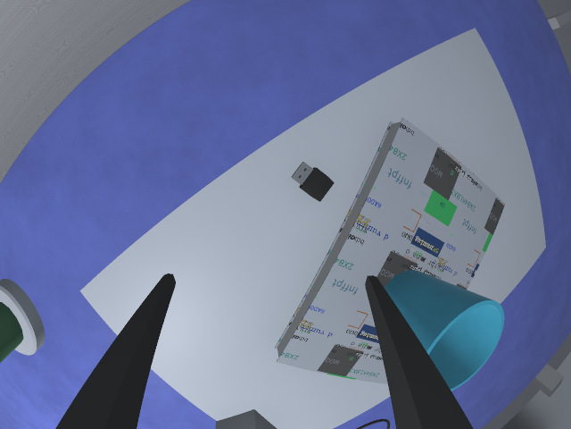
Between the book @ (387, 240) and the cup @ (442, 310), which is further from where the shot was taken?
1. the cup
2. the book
2. the book
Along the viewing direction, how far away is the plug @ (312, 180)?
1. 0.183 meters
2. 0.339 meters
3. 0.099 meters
1. 0.183 meters
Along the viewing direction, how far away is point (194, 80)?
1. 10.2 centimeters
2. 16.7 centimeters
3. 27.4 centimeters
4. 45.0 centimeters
2. 16.7 centimeters
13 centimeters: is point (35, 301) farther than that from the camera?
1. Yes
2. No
1. Yes
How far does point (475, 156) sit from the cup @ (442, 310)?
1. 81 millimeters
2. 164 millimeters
2. 164 millimeters
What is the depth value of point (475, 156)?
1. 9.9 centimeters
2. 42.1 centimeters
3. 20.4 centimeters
3. 20.4 centimeters
